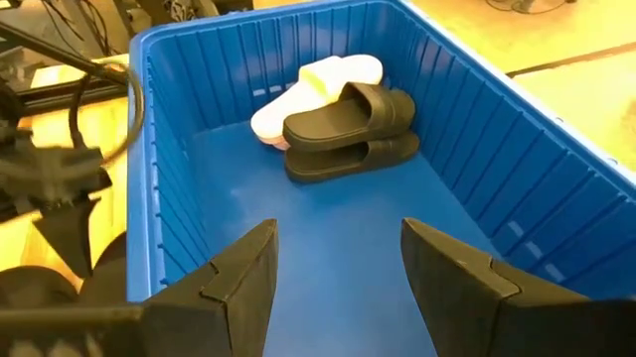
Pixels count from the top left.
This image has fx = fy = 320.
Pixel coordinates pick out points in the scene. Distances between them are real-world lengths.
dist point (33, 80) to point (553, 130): 103.1 centimeters
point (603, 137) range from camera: 200.2 centimeters
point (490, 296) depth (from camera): 6.3 centimeters
